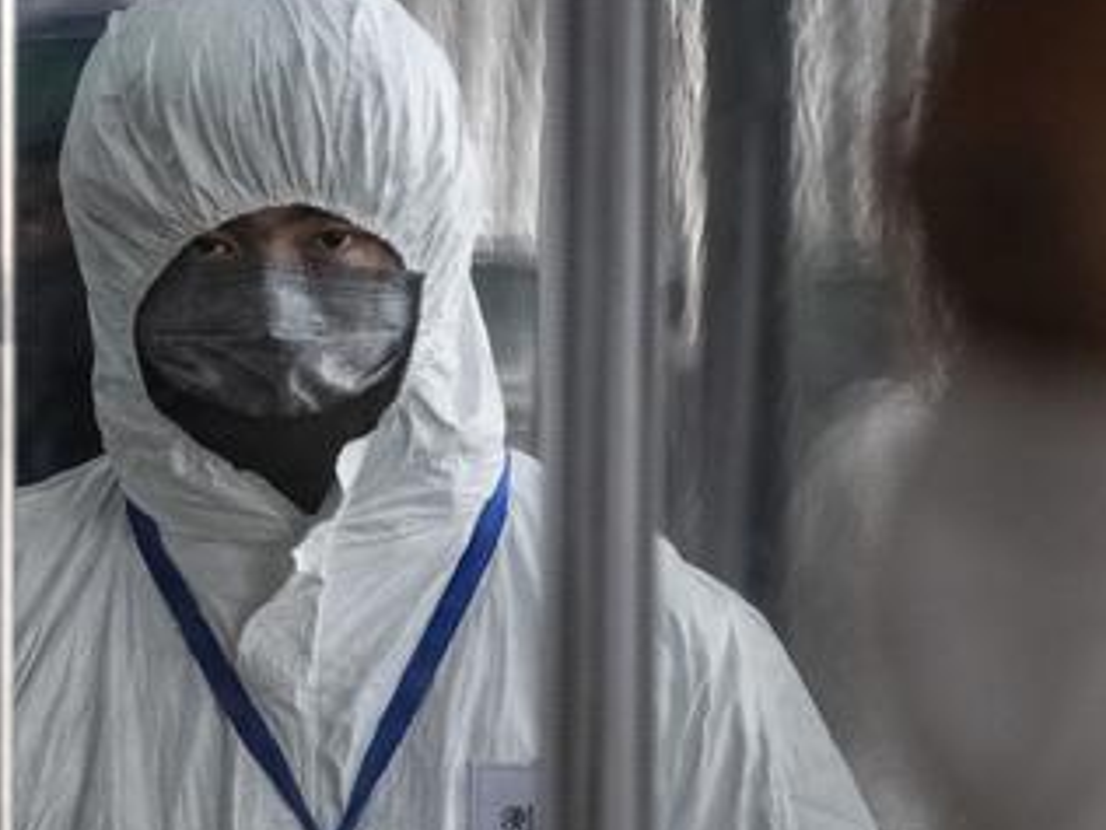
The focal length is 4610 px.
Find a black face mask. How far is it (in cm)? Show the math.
Position in the image: (278, 362)
Opposite edges: (138, 355), (407, 365)
Apparent span = sqrt((407 - 138)**2 + (365 - 355)**2) = 269 px
Physical span ~ 16.1 cm
Depth = focal length * physical span / apparent span = 4610 * 16.1 / 269 = 275.9 cm
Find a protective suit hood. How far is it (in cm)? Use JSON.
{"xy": [260, 145], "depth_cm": 276.6}
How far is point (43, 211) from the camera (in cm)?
263.2
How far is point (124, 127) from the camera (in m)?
2.714
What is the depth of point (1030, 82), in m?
2.075
